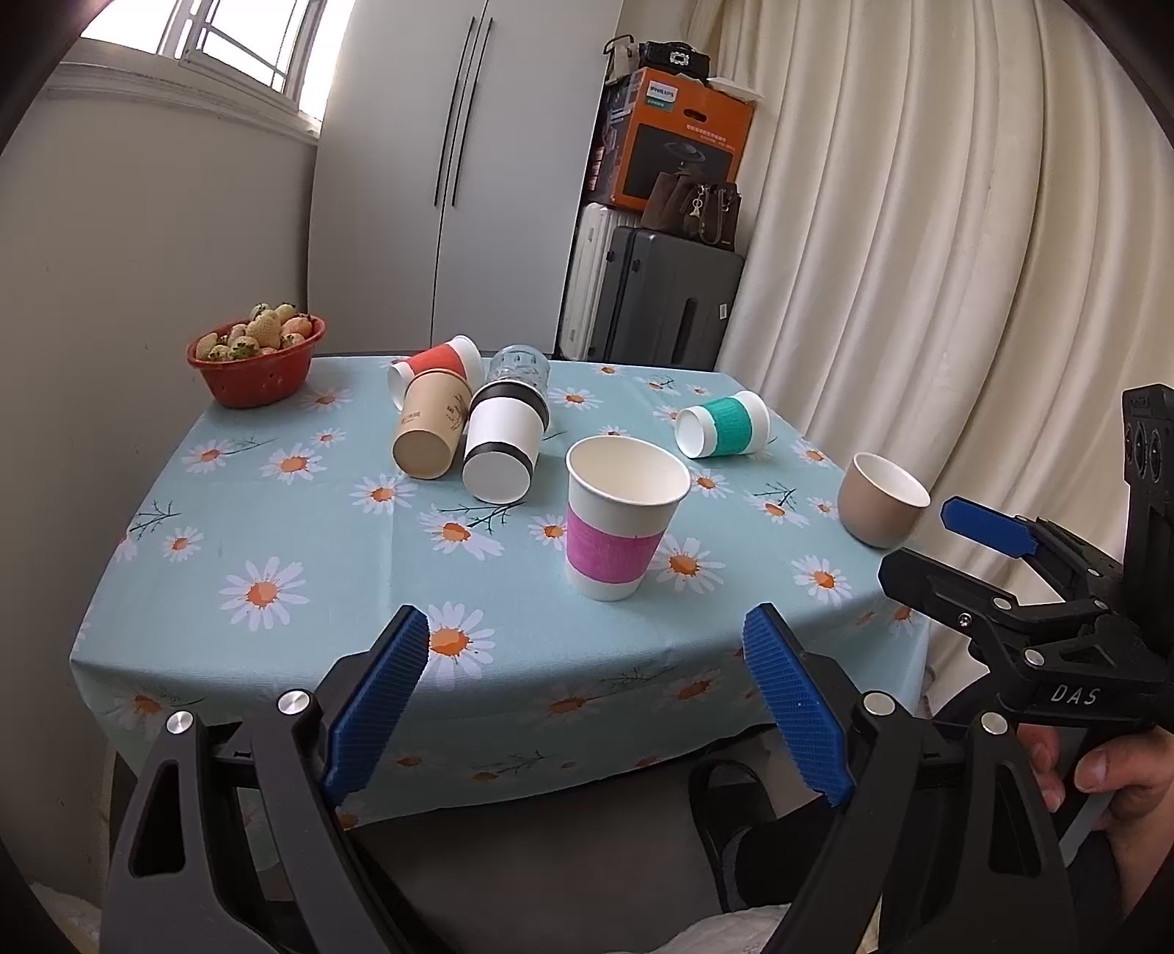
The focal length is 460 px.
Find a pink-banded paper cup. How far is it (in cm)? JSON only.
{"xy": [619, 518], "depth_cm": 24.9}
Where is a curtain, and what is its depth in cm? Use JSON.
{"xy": [916, 257], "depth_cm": 75.3}
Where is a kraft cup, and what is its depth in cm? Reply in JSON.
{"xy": [431, 428], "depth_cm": 34.5}
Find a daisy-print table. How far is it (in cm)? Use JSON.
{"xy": [308, 588], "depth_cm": 25.1}
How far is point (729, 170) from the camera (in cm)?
124.9
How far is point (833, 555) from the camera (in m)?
0.386
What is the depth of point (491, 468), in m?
0.340
